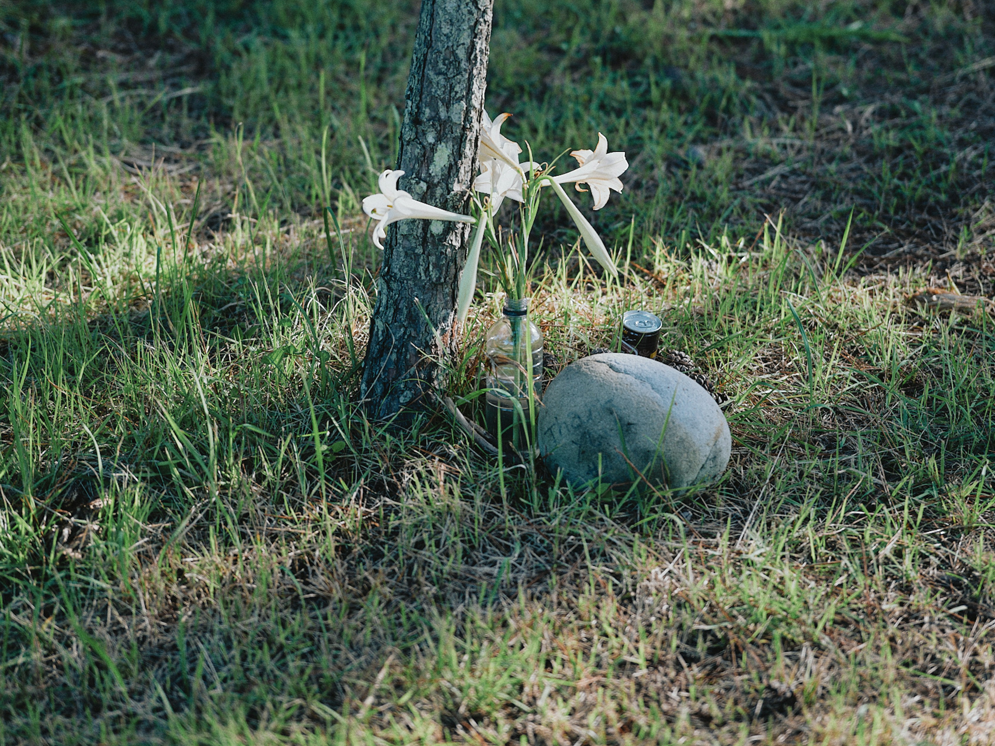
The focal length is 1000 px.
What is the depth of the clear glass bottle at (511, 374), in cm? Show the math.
Edge pixels: (515, 299), (515, 450)
Real span: about 36.2 cm
Apparent span = 450 - 299 = 151 px
Depth = focal length * real span / apparent span = 1000 * 36.2 / 151 = 239.7 cm
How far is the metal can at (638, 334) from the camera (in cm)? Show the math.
Edge pixels: (641, 310), (641, 356)
Real span: about 11.5 cm
Apparent span = 356 - 310 = 46 px
Depth = focal length * real span / apparent span = 1000 * 11.5 / 46 = 250.0 cm
